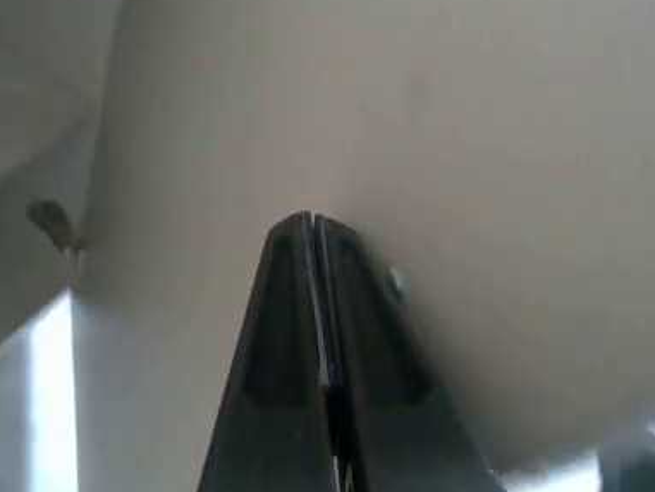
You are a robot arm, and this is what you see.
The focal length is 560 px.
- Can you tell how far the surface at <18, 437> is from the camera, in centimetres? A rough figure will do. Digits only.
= 63
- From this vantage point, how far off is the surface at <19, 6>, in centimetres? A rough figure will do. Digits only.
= 44
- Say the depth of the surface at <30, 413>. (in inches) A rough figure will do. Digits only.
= 26
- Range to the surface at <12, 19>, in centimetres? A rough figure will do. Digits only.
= 45
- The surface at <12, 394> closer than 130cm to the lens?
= Yes
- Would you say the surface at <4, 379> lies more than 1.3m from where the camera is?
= No
